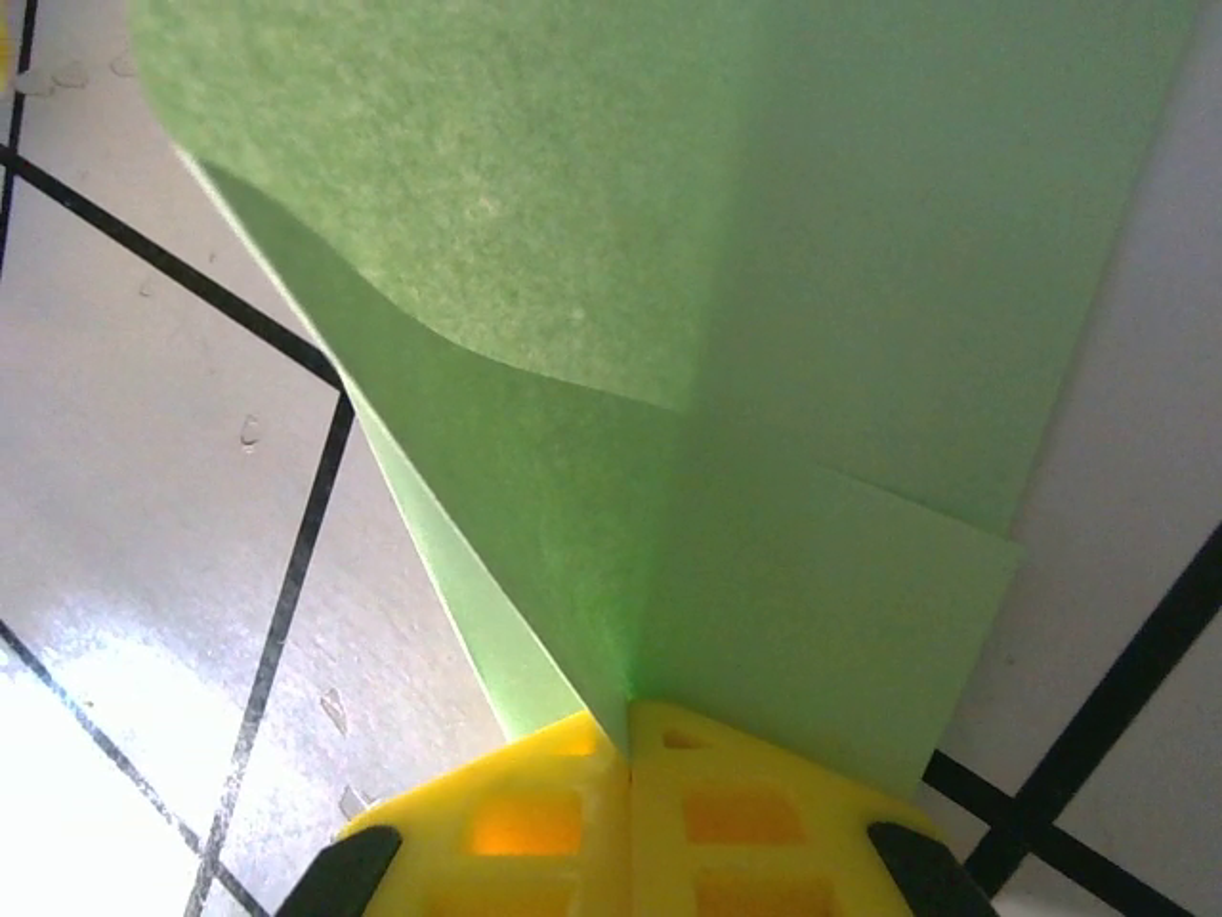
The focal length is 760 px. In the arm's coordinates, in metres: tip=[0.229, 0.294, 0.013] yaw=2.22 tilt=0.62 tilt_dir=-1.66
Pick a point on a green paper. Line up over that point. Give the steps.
Green paper: at (697, 297)
Going straight down, the gripper lands at: (637, 736)
Offset right in the picture ≈ 0.012 m
Offset up in the picture ≈ 0.054 m
Picture right, in the arm's axes = (cos(yaw), sin(yaw)) = (cos(2.22), sin(2.22)) = (-0.605, 0.797)
Picture up, in the arm's axes = (-sin(yaw), cos(yaw)) = (-0.797, -0.605)
Move = offset right × picture right + offset up × picture up = 0.012 × (-0.605, 0.797) + 0.054 × (-0.797, -0.605) = (-0.050, -0.023) m
New position = tip + move = (0.229, 0.294) + (-0.050, -0.023) = (0.179, 0.271) m
Distance to move = √((-0.050)² + (-0.023)²) = 0.055 m
Lined up already (within 0.02 m)? 0.055 ≥ 0.02, so no
